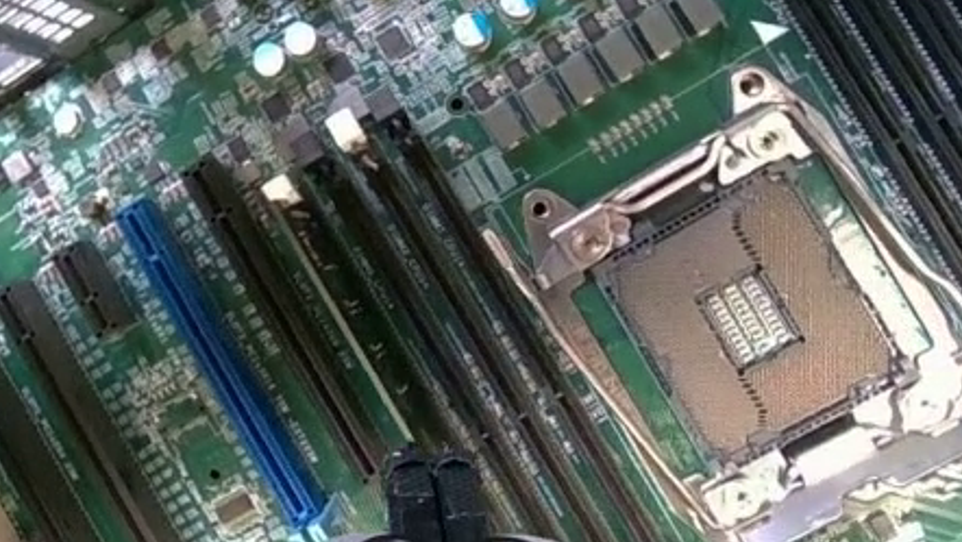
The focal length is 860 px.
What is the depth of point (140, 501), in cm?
22.3
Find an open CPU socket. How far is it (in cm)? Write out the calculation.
Location: (760, 310)
Edge pixels: (657, 167), (878, 488)
Size in the image = √((878 − 657)² + (488 − 167)²) = 390 px
Real size ≈ 8.7 cm
Distance = focal length × real size / size in the image = 860 × 8.7 / 390 = 19.2 cm
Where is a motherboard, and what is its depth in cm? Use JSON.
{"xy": [390, 62], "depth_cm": 21.2}
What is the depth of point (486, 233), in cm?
20.9
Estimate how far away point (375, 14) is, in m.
0.213
